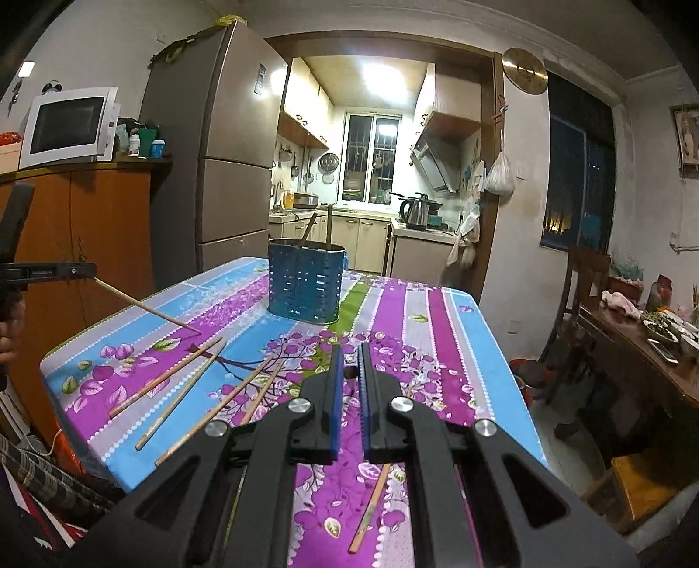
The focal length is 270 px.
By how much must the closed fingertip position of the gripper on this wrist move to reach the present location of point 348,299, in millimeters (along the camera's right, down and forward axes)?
(-7, -12, 505)

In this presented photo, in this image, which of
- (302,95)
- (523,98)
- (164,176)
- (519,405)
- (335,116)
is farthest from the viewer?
(335,116)

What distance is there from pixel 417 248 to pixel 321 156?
7.917 feet

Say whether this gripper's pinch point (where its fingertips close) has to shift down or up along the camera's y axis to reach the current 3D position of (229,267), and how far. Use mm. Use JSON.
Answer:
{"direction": "up", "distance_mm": 105}

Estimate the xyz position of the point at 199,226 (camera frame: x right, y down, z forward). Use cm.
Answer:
(-61.4, -25.6, 94.4)

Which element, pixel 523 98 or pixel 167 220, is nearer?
pixel 167 220

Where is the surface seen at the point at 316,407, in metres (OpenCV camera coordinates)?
(-0.011, 0.037, 0.079)

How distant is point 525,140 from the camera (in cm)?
119.9

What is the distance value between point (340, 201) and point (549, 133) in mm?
2918

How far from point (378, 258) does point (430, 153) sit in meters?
1.469

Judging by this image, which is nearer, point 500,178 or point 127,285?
point 127,285

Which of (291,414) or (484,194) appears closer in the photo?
(291,414)

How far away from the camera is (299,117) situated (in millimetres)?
2067

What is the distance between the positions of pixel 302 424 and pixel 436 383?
0.338m

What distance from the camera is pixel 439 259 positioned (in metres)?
1.787

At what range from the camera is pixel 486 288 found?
1.509 m

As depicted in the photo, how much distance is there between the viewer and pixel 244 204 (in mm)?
1193

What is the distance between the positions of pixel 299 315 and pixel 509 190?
55.92 inches

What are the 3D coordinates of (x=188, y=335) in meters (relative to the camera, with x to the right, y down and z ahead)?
(-0.285, 0.081, 0.404)

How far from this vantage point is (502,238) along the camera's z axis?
1.406 m

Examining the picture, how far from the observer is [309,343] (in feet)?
1.433

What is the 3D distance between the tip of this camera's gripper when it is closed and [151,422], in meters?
0.275

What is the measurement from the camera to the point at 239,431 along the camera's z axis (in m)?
0.066

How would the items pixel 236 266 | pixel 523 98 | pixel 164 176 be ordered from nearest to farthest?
pixel 236 266 < pixel 164 176 < pixel 523 98

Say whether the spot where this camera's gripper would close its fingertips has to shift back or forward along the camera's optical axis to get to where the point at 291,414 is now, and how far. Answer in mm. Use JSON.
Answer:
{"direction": "back", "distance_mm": 58}

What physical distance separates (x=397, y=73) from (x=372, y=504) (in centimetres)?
300.8

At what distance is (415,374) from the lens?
1.251 feet
